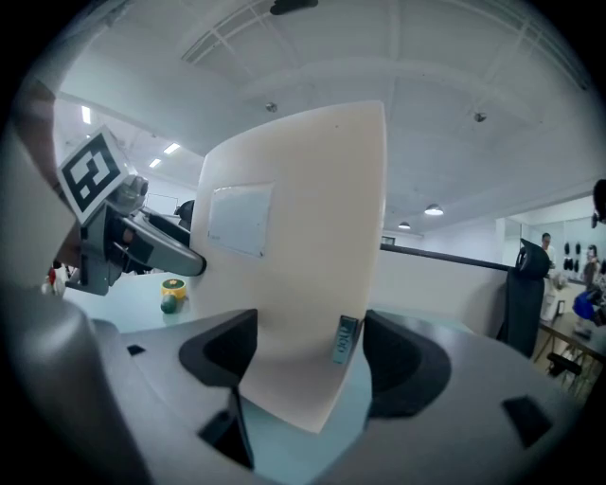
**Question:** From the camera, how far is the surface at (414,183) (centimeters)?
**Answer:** ~391.1 centimeters

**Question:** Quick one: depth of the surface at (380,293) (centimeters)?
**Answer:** ~56.5 centimeters

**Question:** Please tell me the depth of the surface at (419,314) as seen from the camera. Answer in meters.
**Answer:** ~0.476 meters

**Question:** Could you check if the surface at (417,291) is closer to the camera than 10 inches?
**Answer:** No

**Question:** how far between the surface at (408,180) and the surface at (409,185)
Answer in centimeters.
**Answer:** ~31.1 centimeters

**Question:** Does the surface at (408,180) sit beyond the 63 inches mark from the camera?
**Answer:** Yes

